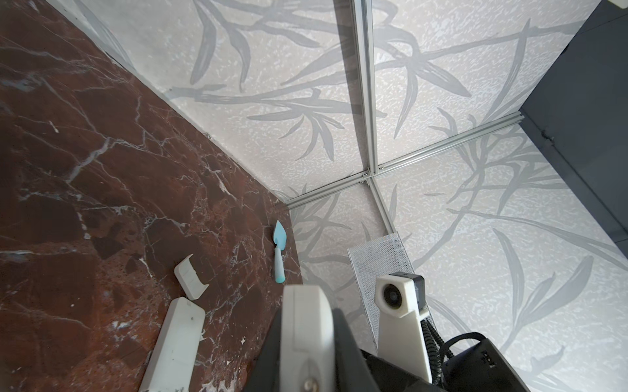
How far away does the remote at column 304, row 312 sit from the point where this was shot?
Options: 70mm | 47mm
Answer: 70mm
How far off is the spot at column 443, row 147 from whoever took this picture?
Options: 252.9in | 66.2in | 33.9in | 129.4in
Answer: 33.9in
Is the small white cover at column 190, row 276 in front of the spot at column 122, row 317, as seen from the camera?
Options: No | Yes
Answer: No
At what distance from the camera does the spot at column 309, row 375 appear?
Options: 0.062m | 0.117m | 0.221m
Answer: 0.062m
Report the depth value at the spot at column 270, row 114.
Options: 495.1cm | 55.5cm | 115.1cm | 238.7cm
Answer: 55.5cm
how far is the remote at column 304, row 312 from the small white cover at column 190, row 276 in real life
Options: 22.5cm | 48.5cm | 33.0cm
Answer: 33.0cm
